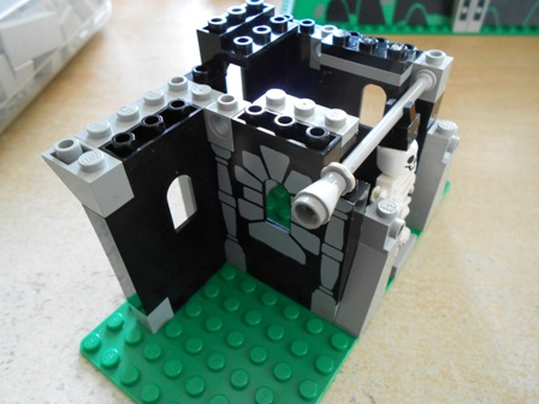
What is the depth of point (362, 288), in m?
0.105
